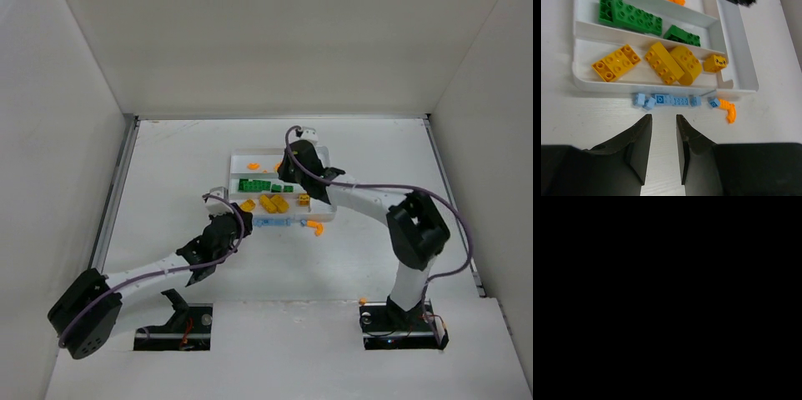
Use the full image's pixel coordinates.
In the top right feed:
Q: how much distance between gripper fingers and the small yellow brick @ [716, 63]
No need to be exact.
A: 19 cm
